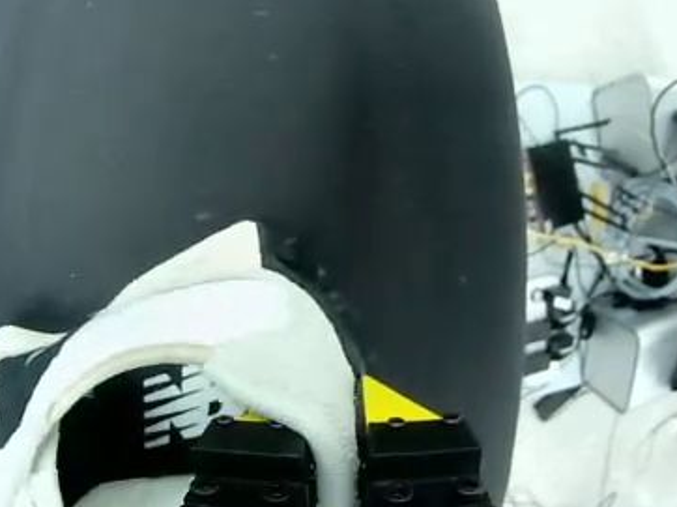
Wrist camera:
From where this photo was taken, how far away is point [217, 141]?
Estimated at 17.5 cm.
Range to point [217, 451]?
That's 7.7 cm.
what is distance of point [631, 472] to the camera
110.5 cm from the camera.
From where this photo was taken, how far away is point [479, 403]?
Somewhere near 19.8 cm.
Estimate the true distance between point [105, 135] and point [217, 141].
6.5 cm
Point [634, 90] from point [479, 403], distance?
Best guess: 79.5 cm.
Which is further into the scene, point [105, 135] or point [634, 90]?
point [634, 90]
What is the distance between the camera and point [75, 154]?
I'd say 17.5 cm.
